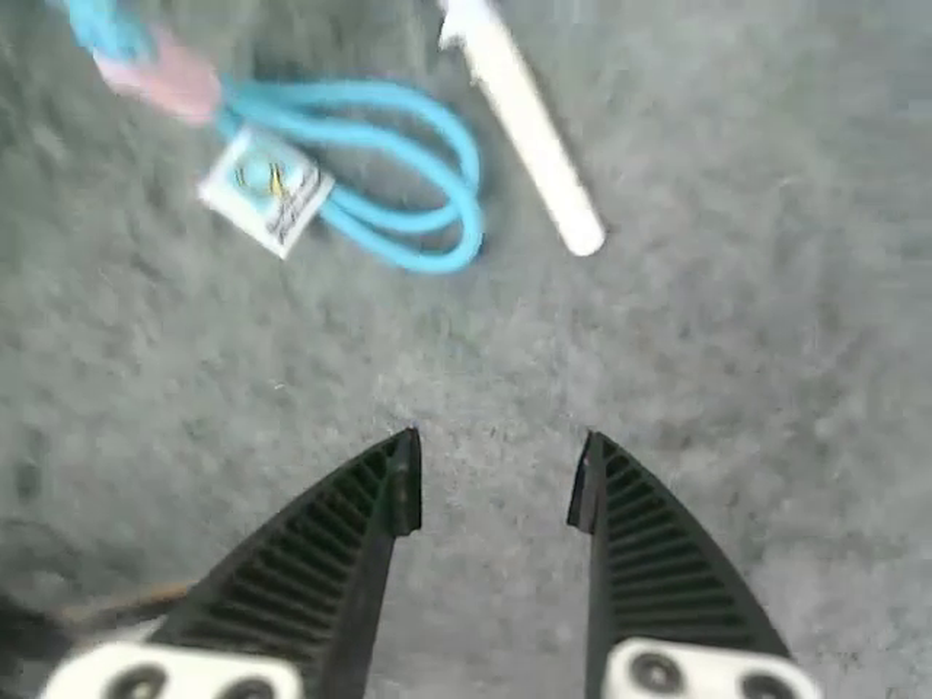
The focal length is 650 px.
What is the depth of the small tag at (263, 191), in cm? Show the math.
Physical size ≈ 3.0 cm
Endpoints: (239, 227), (295, 147)
Size in the image = sqrt((295 - 239)^2 + (227 - 147)^2) = 98 px
Depth = focal length * physical size / size in the image = 650 * 3.0 / 98 = 19.9 cm
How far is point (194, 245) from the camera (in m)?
0.208
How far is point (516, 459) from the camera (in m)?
0.232
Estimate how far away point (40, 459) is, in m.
0.223
